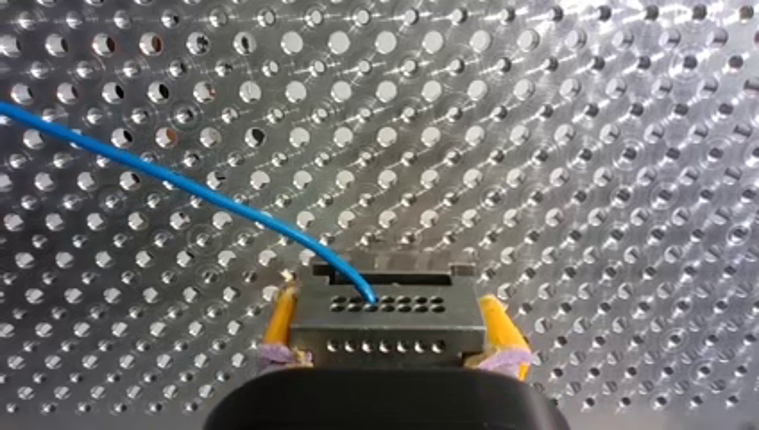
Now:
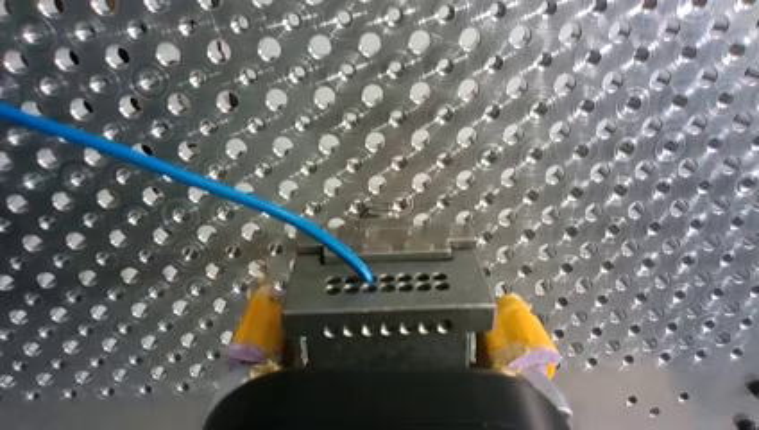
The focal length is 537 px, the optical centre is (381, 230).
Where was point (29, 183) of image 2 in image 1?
[68, 203]
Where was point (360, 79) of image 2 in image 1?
[376, 122]
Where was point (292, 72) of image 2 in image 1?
[315, 113]
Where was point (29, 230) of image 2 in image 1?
[62, 247]
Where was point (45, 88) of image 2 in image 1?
[91, 118]
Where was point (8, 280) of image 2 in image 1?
[38, 294]
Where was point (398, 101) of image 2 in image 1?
[410, 143]
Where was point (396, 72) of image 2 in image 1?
[409, 117]
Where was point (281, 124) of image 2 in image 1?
[303, 159]
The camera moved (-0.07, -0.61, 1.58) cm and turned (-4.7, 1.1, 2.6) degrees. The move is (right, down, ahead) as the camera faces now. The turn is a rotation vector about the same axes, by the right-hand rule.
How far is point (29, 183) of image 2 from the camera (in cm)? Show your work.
Match in image 1: (68, 203)
Lens distortion: small
Corrected for the turn = (68, 203) rotated by (4.7, -1.1, -2.6) degrees = (50, 173)
Disparity in x = 50 - 29 = 21 px
Pixels from centre = 50 - 381 = -331 px
Depth = (focal length * move right - pixels from centre * move ahead) / disparity = (537 * (-0.07) - (-331) * 1.58) / 21 = (-37.59 - (-522.98)) / 21 = 485.39 / 21 = 23.1 cm
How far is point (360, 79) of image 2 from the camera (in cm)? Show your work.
Match in image 1: (376, 122)
Lens distortion: small
Corrected for the turn = (376, 122) rotated by (4.7, -1.1, -2.6) degrees = (359, 76)
Disparity in y = 76 - 79 = -3 px, too small to triangulate
Estimated depth ~ 22.2 cm
